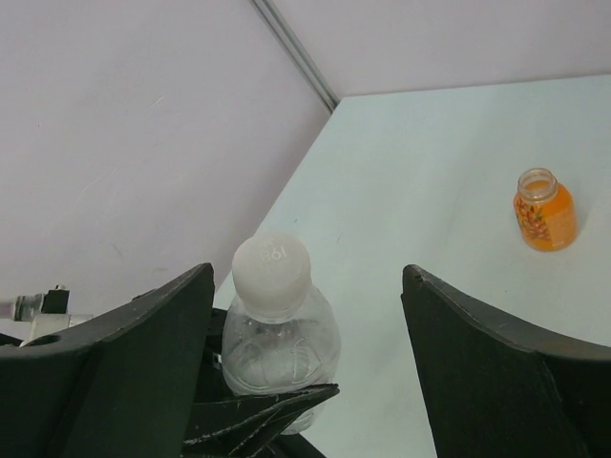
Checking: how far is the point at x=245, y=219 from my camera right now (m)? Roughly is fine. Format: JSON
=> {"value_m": 0.93}
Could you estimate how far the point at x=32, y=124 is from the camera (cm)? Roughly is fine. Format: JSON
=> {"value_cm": 61}
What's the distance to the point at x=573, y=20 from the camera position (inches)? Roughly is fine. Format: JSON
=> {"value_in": 21}
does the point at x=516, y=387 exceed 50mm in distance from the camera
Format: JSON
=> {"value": true}
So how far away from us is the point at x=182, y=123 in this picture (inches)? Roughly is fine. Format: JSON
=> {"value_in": 31}
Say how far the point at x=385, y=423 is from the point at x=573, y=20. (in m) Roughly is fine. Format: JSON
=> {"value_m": 0.64}
